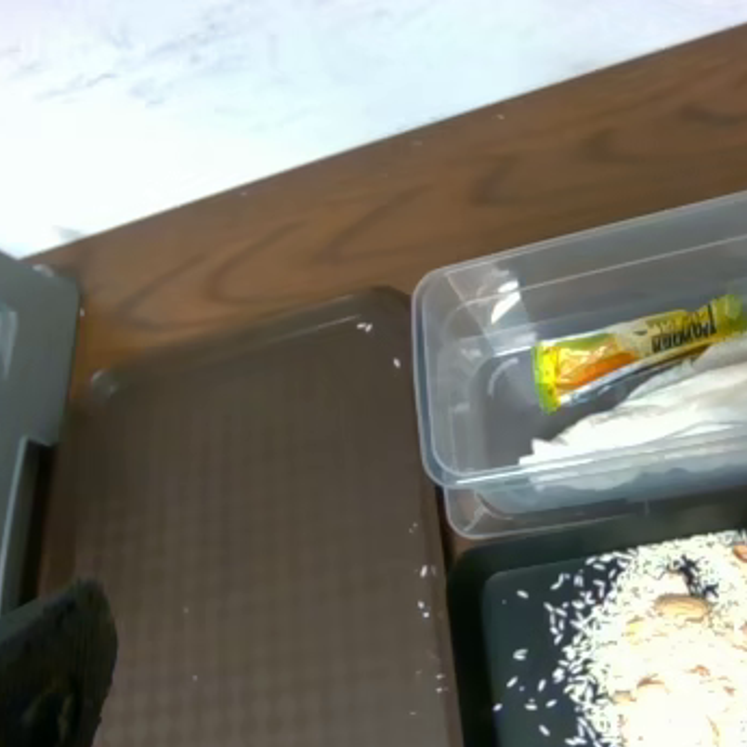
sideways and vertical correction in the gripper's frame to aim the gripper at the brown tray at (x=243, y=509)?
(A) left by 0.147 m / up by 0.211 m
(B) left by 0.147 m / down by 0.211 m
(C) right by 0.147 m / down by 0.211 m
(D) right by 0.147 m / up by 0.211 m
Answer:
B
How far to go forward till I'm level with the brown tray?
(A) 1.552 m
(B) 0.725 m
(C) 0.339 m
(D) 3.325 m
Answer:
C
